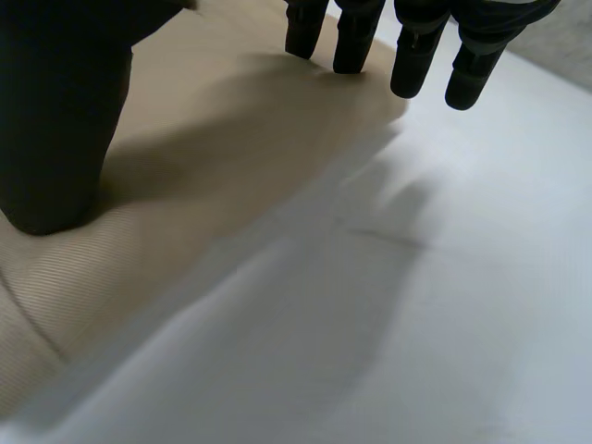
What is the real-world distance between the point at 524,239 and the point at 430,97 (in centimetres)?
15.6

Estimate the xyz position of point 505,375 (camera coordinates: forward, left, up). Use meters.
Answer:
(0.140, -0.082, -0.061)

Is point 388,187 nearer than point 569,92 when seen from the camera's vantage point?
Yes

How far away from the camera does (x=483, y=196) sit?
22.2 cm

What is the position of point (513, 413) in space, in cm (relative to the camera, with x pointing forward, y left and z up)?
(13.0, -8.0, -7.0)

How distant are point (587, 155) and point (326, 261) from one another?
0.305 metres

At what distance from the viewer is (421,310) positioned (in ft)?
0.497

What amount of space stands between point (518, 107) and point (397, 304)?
322 millimetres

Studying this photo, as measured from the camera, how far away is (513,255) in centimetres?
19.0

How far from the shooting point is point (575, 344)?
160 millimetres

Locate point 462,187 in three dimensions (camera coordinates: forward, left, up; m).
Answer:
(0.223, -0.104, 0.020)

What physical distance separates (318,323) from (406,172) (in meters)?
0.119

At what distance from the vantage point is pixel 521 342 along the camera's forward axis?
15.3 centimetres

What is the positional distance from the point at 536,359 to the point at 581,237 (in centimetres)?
11.1

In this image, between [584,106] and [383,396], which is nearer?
[383,396]

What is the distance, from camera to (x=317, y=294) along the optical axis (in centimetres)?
14.5

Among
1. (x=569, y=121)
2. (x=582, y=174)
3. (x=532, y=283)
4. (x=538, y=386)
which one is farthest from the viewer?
(x=569, y=121)

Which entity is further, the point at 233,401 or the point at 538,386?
the point at 538,386

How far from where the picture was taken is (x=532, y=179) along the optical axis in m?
0.254

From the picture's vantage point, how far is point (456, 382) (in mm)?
133

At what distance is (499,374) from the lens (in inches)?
5.50

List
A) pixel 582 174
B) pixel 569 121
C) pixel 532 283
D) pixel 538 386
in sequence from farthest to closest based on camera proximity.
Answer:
1. pixel 569 121
2. pixel 582 174
3. pixel 532 283
4. pixel 538 386

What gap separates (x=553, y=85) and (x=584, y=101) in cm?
4.1
